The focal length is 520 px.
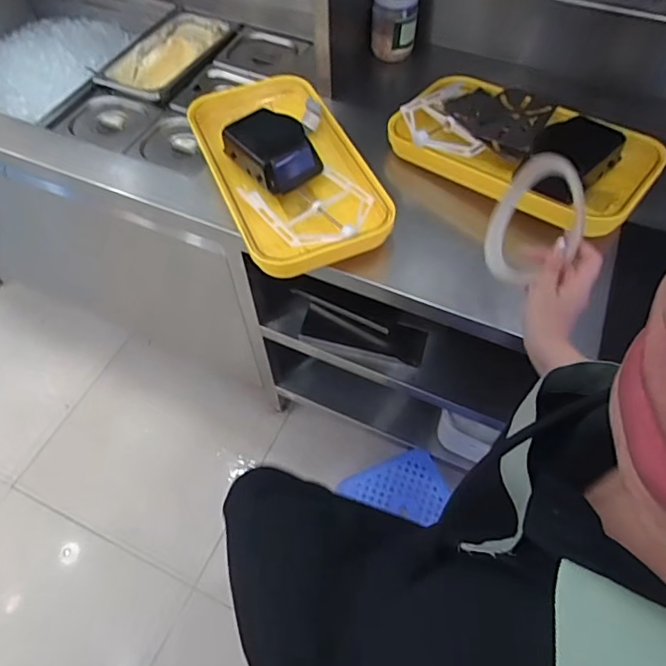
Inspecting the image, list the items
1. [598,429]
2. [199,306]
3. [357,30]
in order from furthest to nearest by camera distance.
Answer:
[199,306] → [357,30] → [598,429]

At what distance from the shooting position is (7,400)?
1.613 meters

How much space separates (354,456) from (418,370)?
0.468 meters

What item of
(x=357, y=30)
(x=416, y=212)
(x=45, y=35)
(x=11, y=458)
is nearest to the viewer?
(x=416, y=212)

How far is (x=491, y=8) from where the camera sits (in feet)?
3.795

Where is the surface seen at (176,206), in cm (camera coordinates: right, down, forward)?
(-27.2, -22.1, 91.1)

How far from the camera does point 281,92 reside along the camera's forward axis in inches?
39.93

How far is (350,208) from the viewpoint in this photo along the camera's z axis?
852 mm

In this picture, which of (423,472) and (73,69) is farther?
(73,69)

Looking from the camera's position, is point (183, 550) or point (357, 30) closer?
point (357, 30)

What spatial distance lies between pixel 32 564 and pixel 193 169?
3.624 ft

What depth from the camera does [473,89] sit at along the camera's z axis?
3.264 feet

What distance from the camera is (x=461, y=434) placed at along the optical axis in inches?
46.43

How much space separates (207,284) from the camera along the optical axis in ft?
5.648

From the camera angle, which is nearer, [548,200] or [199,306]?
[548,200]

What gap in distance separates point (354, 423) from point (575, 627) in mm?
1214

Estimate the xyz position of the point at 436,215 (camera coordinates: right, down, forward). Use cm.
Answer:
(18.5, -20.9, 93.3)

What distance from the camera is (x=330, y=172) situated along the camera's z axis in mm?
894

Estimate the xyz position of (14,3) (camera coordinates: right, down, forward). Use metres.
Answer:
(-0.846, -0.875, 1.393)

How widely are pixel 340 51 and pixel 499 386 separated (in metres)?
0.797

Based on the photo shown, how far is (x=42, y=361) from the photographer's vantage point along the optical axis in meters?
1.709

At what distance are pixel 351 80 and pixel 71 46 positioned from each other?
750 mm

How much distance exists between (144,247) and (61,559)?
959 mm
